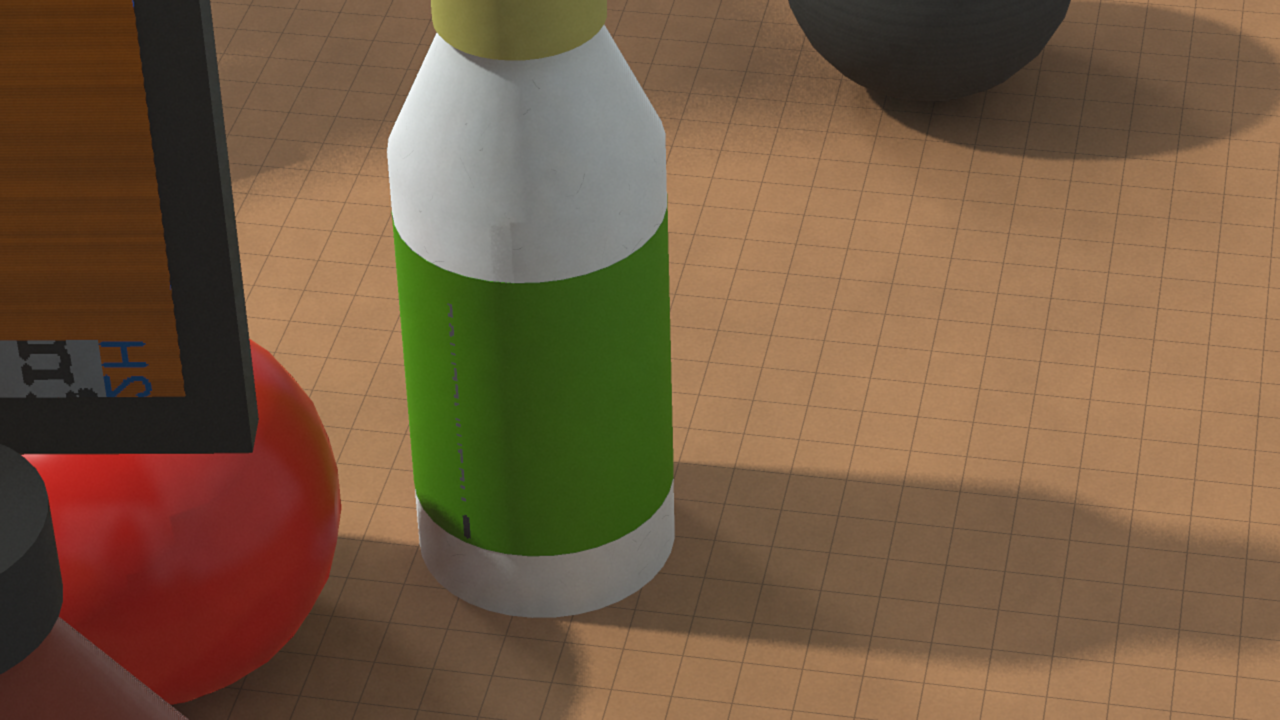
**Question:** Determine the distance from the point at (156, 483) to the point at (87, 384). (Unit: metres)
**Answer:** It's about 0.074 meters.

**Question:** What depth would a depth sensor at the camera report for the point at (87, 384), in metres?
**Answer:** 0.497 meters or so.

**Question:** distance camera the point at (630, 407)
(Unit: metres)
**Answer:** It's roughly 0.607 meters from the lens.

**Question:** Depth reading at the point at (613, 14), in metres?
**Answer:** That's 0.800 meters.

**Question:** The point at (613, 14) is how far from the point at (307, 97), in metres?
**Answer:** Somewhere around 0.078 meters.

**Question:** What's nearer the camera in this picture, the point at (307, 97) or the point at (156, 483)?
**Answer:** Going with the point at (156, 483).

